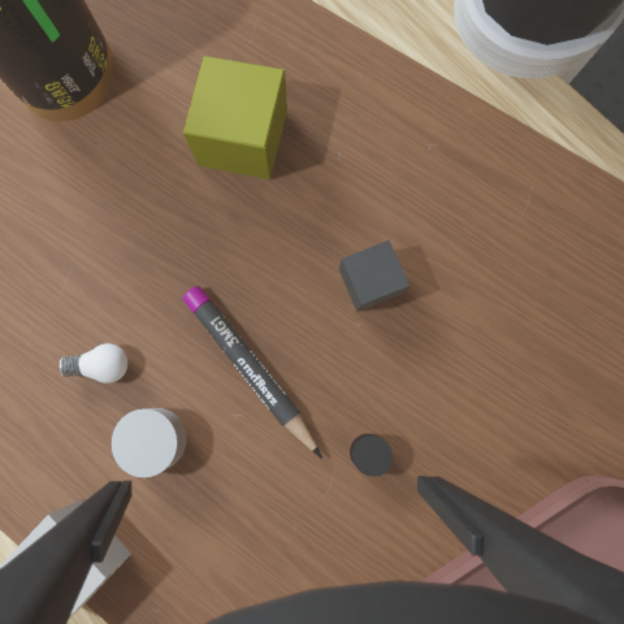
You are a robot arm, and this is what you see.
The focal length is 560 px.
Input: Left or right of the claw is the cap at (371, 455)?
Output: My answer: right.
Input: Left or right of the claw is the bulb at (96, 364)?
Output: My answer: left.
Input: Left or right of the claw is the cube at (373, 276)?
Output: My answer: right.
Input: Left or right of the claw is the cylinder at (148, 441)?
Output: My answer: left.
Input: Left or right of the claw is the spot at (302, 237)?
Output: My answer: right.
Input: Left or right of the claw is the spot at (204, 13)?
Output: My answer: left.
